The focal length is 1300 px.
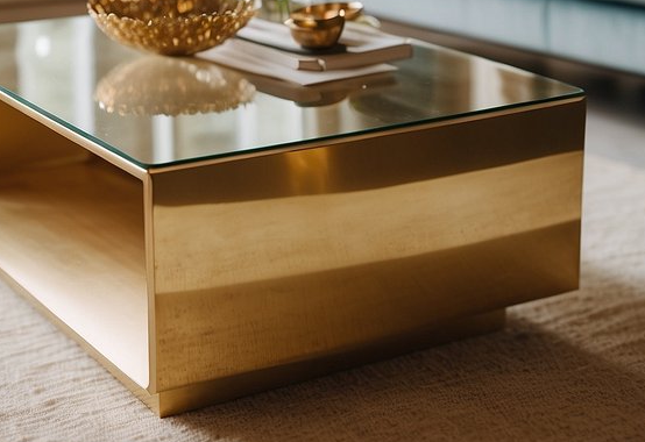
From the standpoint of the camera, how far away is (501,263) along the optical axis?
86.4 inches

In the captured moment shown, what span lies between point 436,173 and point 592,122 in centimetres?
180

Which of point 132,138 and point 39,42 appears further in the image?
point 39,42

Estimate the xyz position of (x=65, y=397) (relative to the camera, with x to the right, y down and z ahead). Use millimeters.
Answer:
(-402, 276, 2040)

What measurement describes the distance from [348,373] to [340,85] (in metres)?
0.55

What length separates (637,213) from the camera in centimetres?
296

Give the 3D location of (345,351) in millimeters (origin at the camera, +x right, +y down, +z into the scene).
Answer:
(36, 209, 2110)

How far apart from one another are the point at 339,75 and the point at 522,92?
0.36 metres

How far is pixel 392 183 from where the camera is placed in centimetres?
205

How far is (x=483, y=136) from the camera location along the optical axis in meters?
2.13

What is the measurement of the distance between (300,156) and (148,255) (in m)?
0.28

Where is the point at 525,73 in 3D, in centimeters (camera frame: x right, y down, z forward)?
(38, -27, 243)

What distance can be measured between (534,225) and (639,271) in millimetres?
479

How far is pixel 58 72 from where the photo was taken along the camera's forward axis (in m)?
2.50

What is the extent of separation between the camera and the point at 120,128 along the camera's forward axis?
2.05 m

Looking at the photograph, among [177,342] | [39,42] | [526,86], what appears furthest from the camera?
[39,42]

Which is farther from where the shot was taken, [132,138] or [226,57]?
[226,57]

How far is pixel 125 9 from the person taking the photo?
2.62 m

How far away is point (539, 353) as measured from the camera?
7.31ft

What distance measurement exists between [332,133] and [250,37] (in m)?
0.71

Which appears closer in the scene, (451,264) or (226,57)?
(451,264)

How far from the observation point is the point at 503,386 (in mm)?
2096

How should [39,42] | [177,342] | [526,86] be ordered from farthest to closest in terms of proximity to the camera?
[39,42] → [526,86] → [177,342]
